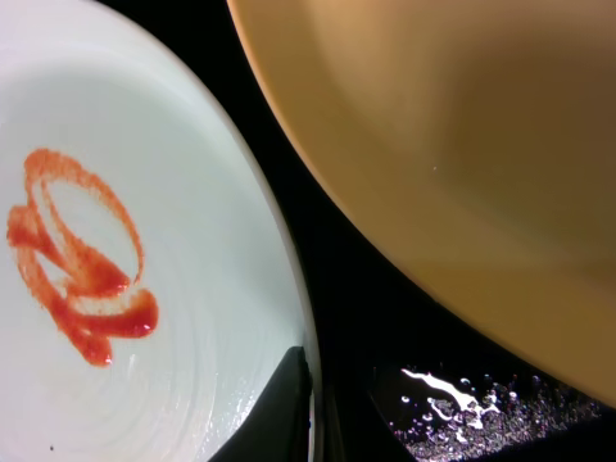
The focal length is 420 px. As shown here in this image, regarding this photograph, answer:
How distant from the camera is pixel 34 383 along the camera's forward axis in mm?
141

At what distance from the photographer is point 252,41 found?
77mm

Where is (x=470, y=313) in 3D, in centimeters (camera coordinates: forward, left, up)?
(6.9, -2.7, -1.4)

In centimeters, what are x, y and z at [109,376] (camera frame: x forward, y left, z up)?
(12.8, 6.1, -4.5)

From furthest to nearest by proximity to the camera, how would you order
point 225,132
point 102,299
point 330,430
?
point 102,299 → point 225,132 → point 330,430

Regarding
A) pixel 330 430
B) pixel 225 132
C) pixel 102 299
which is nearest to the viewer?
pixel 330 430

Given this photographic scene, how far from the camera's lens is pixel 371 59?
81 millimetres

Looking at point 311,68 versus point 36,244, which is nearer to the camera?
point 311,68

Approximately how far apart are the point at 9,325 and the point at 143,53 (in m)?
0.104

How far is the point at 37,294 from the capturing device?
5.29 inches

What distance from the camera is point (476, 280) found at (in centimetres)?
7.3

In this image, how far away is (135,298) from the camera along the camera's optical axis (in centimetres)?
11.9

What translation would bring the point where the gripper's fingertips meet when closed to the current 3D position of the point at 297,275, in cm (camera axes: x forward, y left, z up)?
(0.7, 0.3, 2.4)

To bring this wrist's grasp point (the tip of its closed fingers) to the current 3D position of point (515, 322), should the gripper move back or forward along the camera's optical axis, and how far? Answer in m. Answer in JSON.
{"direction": "back", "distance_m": 0.026}

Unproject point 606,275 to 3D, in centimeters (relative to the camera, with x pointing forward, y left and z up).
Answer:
(7.4, -5.3, -0.8)

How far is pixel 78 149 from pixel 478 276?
11.1cm

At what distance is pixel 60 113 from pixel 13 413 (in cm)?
10.7

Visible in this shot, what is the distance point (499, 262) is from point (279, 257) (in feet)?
0.163

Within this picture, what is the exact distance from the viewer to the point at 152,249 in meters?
0.114

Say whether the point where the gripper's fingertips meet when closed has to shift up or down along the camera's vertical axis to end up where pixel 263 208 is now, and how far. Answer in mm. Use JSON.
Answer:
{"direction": "up", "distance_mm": 40}

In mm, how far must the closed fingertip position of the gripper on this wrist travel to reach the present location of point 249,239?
37

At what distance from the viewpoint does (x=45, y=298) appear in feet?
0.437

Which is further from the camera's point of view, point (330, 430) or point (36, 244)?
point (36, 244)

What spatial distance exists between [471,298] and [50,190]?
0.121 meters

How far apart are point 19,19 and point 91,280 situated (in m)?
0.080

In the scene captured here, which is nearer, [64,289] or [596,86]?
[596,86]

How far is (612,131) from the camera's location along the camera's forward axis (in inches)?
2.83
